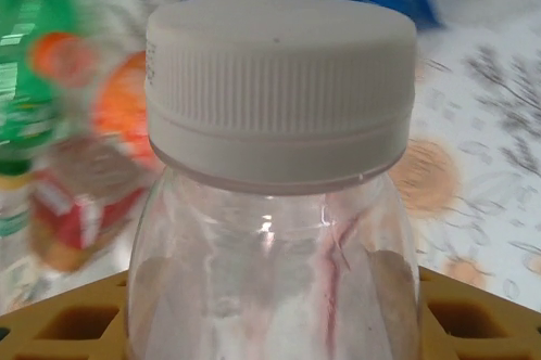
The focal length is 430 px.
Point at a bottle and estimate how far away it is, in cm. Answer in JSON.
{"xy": [275, 274], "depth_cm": 6.0}
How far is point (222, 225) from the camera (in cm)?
6.2
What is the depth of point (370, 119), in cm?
6.0
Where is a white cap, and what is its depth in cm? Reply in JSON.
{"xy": [275, 90], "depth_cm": 5.5}
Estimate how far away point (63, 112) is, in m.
0.311
